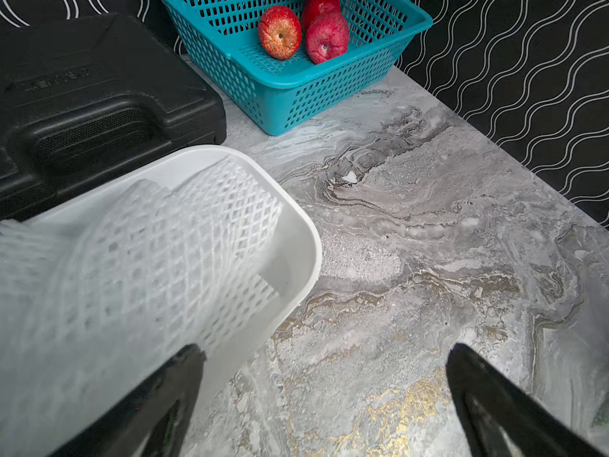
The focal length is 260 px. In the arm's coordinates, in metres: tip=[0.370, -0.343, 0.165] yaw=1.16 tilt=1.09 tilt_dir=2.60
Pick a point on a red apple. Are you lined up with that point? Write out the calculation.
Red apple: pixel (327, 37)
Going straight down, the gripper lands at: (286, 386)
Error right in the image ≈ 0.018 m
Error up in the image ≈ 0.440 m
Image right, in the arm's axes = (cos(yaw), sin(yaw)) = (cos(1.16), sin(1.16)) = (0.399, 0.917)
Image up, in the arm's axes = (-sin(yaw), cos(yaw)) = (-0.917, 0.399)
Move = error right × image right + error up × image up = 0.018 × (0.399, 0.917) + 0.440 × (-0.917, 0.399) = (-0.396, 0.192) m
Target = tip + move = (0.370, -0.343) + (-0.396, 0.192) = (-0.026, -0.151) m
Length of the move = √((-0.396)² + 0.192²) = 0.440 m
Lined up (within 0.02 m)? 0.440 ≥ 0.02, so no
